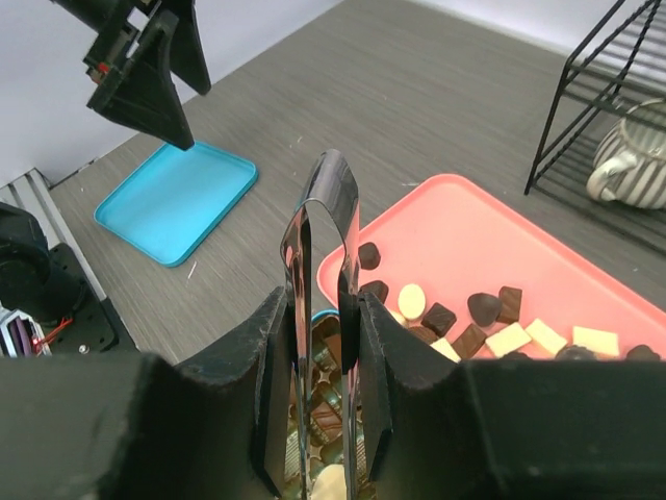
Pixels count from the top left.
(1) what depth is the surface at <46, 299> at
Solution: It's roughly 17.6in from the lens.
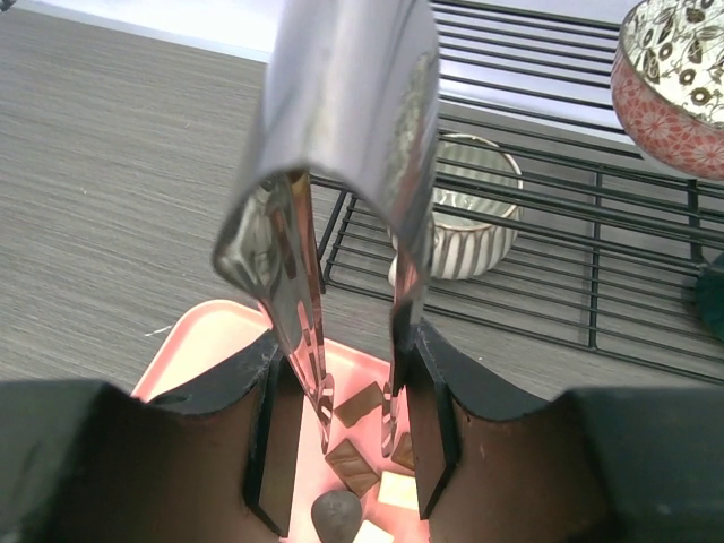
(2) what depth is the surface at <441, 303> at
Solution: It's roughly 14.1in from the lens.
